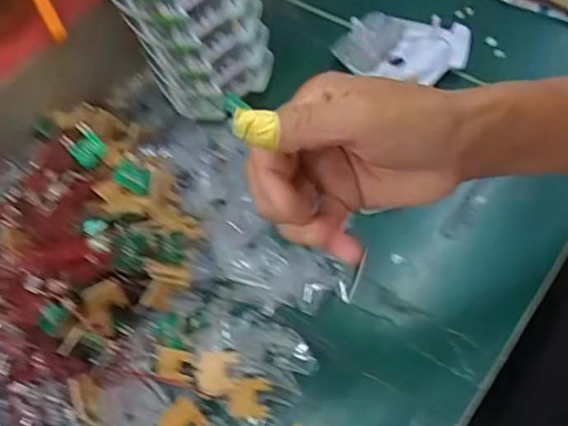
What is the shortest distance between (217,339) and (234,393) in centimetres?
3.9

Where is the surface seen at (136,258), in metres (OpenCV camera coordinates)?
(-0.101, 0.032, 0.384)

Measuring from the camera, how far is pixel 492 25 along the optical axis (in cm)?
56.5

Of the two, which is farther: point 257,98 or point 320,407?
point 257,98

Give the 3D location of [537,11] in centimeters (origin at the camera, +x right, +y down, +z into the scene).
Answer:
(25.4, -20.0, 56.9)

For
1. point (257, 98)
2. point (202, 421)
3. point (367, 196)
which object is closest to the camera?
point (367, 196)

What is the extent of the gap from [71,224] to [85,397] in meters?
0.12

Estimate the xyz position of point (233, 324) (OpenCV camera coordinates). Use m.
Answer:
(-0.037, 0.082, 0.407)

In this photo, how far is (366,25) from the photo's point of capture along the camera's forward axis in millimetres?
561

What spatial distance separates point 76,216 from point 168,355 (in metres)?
0.12

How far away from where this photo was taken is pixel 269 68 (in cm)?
53.5

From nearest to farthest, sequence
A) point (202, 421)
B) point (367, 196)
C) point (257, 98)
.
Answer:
point (367, 196)
point (202, 421)
point (257, 98)

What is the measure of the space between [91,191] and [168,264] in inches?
3.08

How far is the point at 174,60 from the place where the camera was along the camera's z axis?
487mm

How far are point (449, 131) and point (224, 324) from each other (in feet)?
0.73

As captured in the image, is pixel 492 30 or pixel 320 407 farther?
pixel 492 30

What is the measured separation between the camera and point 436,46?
54.1 centimetres

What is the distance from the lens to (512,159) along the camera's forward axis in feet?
0.99

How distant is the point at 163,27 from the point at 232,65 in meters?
0.08

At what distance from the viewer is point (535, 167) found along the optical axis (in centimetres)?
31.3

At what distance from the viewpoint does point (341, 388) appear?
0.39 m

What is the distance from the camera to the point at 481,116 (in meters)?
0.26

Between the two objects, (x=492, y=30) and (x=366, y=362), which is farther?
(x=492, y=30)
